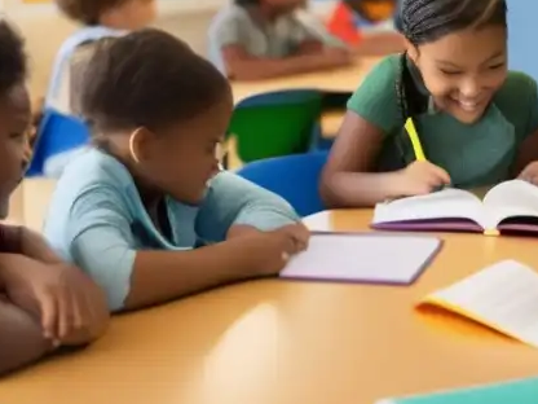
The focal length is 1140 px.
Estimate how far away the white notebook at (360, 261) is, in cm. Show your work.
Edge pixels: (292, 256), (431, 260)
Physical size ~ 17.9 cm
Size in the image = sqrt((431 - 292)**2 + (260 - 256)**2) = 139 px
Depth = focal length * physical size / size in the image = 1140 * 17.9 / 139 = 146.8 cm
